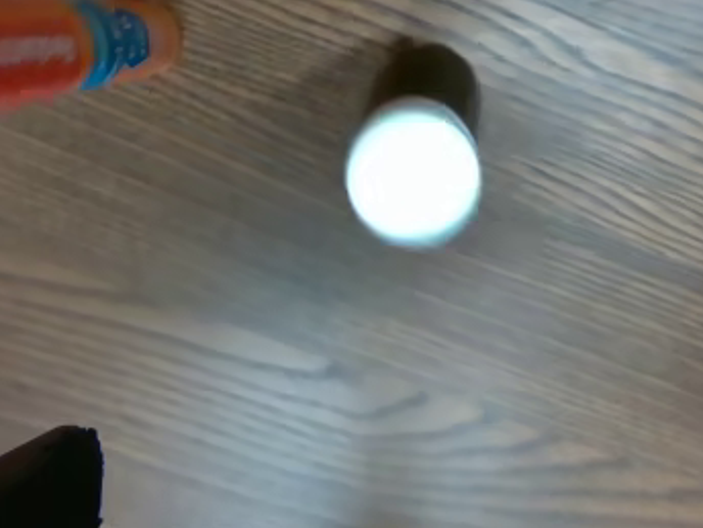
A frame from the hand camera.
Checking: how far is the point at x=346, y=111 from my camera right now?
Around 24.7 centimeters.

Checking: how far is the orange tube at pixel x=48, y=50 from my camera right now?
Around 16.2 centimeters.

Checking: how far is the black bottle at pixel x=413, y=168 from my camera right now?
Around 14.0 centimeters.

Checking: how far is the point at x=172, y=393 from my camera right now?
Around 29.8 centimeters.

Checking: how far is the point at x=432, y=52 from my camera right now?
Around 23.5 centimeters.

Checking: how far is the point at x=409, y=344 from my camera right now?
Around 27.8 centimeters.

